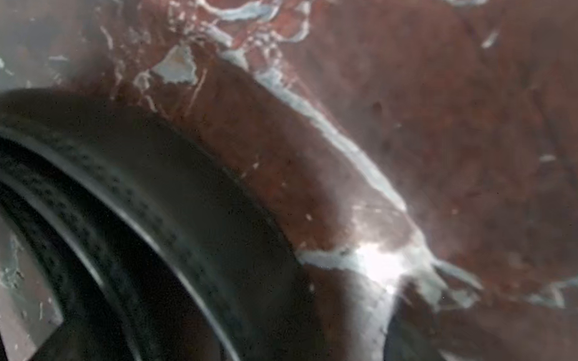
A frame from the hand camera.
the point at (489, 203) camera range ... 9.3 centimeters
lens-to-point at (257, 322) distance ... 9.4 centimeters
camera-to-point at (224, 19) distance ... 9.7 centimeters
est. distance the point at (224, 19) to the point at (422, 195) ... 5.8 centimeters
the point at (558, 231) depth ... 9.0 centimeters
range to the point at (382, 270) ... 10.8 centimeters
